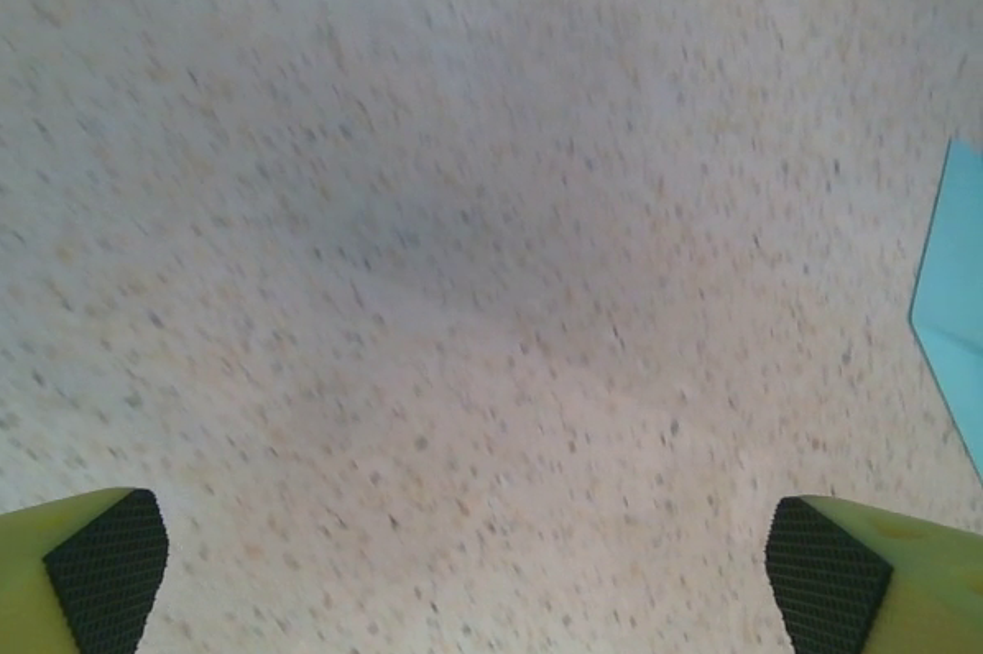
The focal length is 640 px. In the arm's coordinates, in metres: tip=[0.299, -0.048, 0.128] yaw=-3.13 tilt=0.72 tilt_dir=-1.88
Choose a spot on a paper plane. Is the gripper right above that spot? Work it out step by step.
Paper plane: pixel (959, 306)
Spot straight below the gripper: (369, 465)
Gap right in the image ≈ 0.256 m
Gap up in the image ≈ 0.064 m
Image right, in the arm's axes = (cos(yaw), sin(yaw)) = (cos(-3.13), sin(-3.13)) = (-1.000, -0.012)
Image up, in the arm's axes = (-sin(yaw), cos(yaw)) = (0.012, -1.000)
Move = gap right × image right + gap up × image up = 0.256 × (-1.000, -0.012) + 0.064 × (0.012, -1.000) = (-0.255, -0.067) m
Goal = tip + move = (0.299, -0.048) + (-0.255, -0.067) = (0.044, -0.115) m
Distance to move = √((-0.255)² + (-0.067)²) = 0.264 m
Lined up (within 0.02 m)? 0.264 ≥ 0.02, so no
